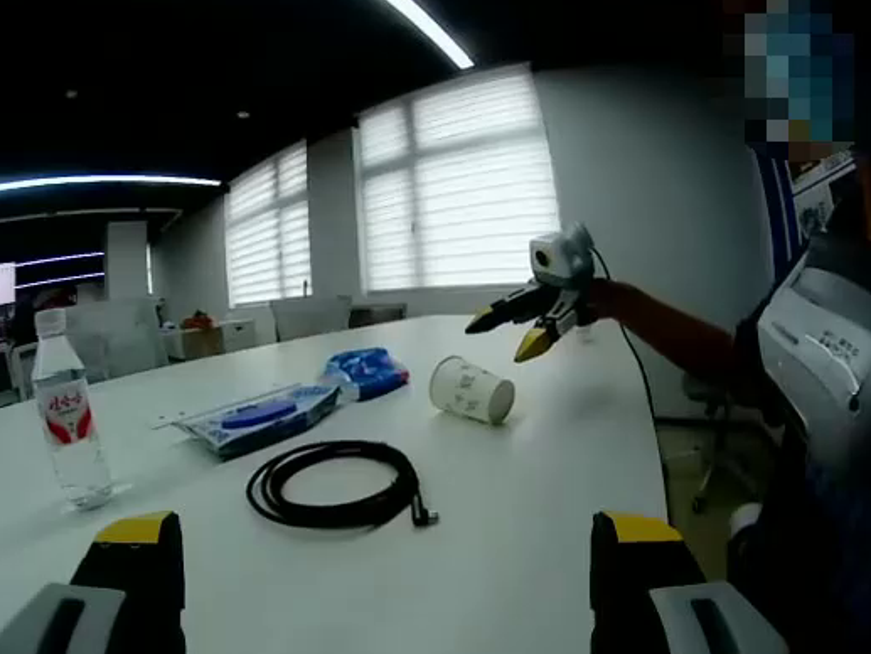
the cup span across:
2.3 inches
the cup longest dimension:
3.9 inches
